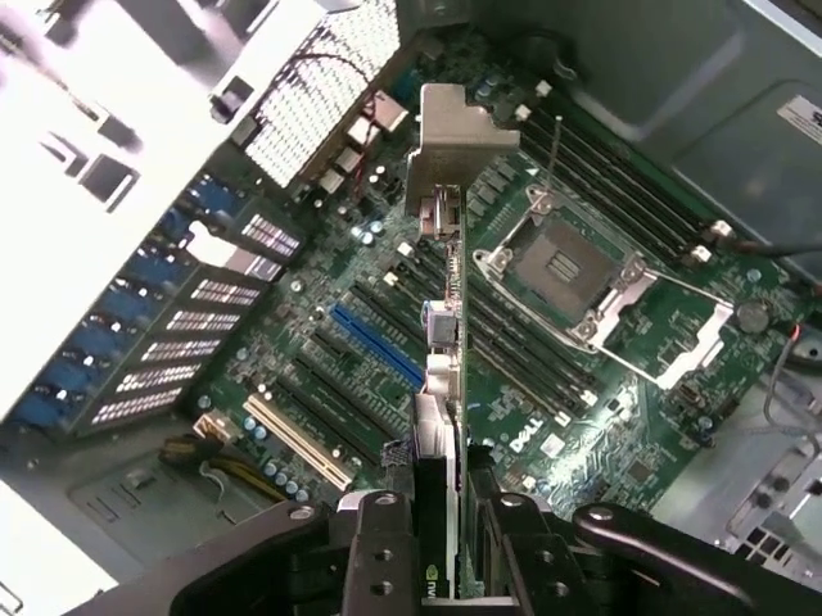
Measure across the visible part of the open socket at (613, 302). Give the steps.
True size ≈ 13.9 cm
Edge pixels: (507, 234), (709, 363)
Apparent size = √((709 − 507)² + (363 − 234)²) = 240 px
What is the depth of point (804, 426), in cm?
33.2
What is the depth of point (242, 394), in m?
0.339
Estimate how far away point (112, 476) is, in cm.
24.3
